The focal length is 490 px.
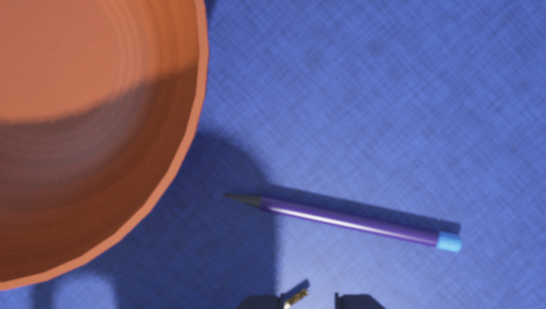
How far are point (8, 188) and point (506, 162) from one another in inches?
9.15

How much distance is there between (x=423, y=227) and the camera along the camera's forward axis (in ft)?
0.77

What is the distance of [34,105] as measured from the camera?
236mm

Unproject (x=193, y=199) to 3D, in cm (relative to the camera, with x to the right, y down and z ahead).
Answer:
(-3.8, 2.2, 24.0)

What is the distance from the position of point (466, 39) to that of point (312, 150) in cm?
8.9

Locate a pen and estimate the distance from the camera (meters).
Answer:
(351, 221), 0.228 meters

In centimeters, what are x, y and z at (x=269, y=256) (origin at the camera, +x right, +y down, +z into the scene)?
(-0.1, 5.0, 24.1)

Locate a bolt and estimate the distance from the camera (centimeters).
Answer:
[296,298], 23.8 centimeters

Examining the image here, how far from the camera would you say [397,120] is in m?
0.23

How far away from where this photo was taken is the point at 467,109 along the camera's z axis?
225 millimetres

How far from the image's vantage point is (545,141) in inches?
8.81

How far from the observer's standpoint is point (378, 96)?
0.23 metres

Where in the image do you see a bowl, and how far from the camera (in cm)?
(46, 87), 23.4 cm

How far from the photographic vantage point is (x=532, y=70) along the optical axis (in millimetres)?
220

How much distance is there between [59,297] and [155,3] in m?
0.15

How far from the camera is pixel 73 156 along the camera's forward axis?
0.23 m
